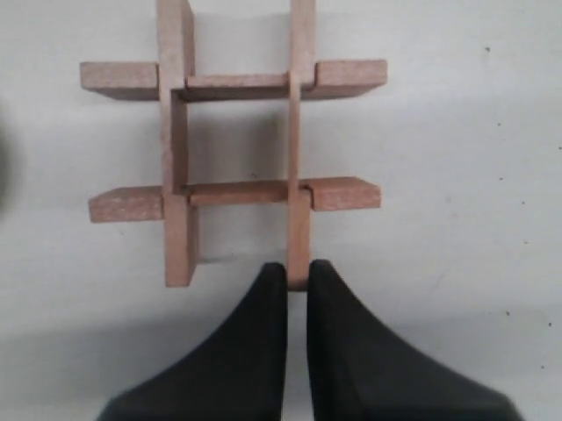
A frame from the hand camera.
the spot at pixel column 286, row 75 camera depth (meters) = 0.11
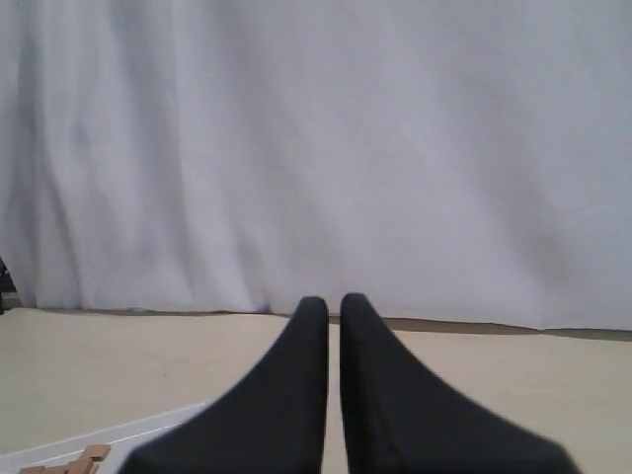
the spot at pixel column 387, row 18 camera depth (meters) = 0.60
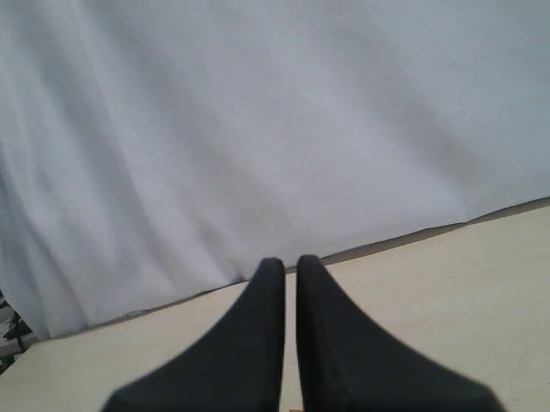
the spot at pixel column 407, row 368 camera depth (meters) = 0.06
